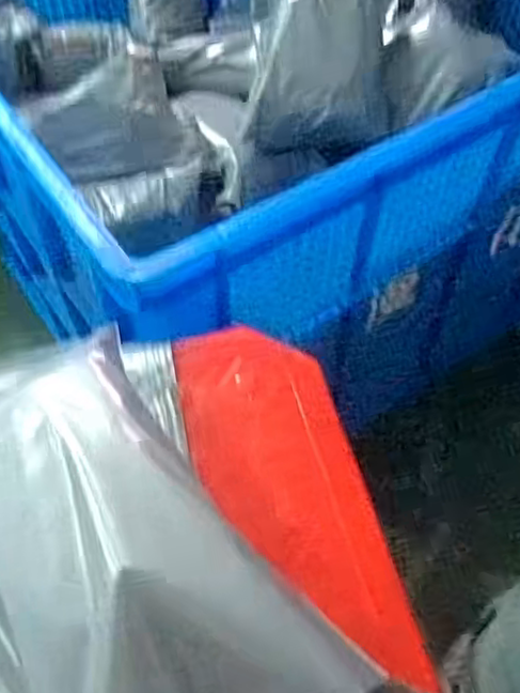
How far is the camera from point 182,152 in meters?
0.709

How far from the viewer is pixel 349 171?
1.907 ft

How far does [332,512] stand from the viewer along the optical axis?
0.432 meters

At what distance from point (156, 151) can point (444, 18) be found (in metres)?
0.373

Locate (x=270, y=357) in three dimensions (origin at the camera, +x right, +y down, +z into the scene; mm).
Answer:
(7, 7, 492)

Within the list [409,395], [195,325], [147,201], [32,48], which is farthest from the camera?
[409,395]

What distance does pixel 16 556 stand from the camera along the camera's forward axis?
1.103ft

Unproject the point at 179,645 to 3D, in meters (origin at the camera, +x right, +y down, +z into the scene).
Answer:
(-0.034, 0.127, 0.321)

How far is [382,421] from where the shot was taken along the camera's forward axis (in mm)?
964

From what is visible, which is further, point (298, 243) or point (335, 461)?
point (298, 243)

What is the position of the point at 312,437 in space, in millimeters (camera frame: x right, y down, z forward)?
(32, 56, 462)

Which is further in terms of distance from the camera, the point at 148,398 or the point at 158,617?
the point at 148,398

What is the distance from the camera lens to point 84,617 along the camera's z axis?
1.045 ft

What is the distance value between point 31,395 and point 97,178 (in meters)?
0.378

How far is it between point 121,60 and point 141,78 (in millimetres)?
29

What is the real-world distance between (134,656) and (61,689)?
0.032 metres

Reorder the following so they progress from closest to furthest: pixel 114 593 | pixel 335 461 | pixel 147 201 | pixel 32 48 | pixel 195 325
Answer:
pixel 114 593
pixel 335 461
pixel 195 325
pixel 147 201
pixel 32 48

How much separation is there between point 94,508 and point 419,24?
695 millimetres

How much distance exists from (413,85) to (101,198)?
0.366 m

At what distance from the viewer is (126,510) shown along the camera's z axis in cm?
34.3

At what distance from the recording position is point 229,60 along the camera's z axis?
80.6 cm

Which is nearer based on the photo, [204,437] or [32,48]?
[204,437]

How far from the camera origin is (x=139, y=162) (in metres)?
0.706
